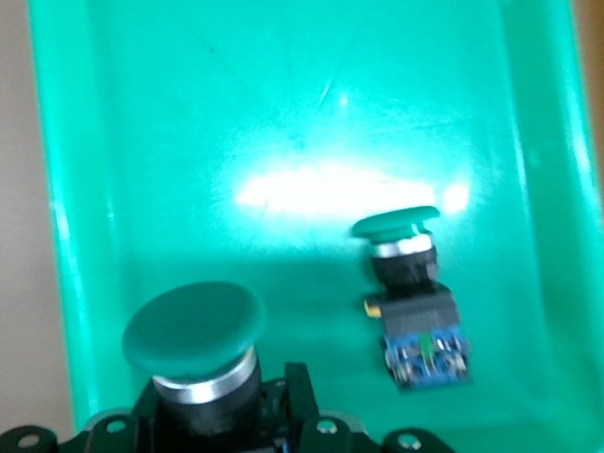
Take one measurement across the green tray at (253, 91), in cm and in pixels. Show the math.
Physical size ≈ 24.7 cm
Edges: (56, 231), (596, 175)
Size in the image = √((596 - 56)² + (231 - 175)²) = 543 px
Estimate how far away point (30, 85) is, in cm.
25.9
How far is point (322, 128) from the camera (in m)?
0.24
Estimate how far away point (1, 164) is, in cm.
26.0
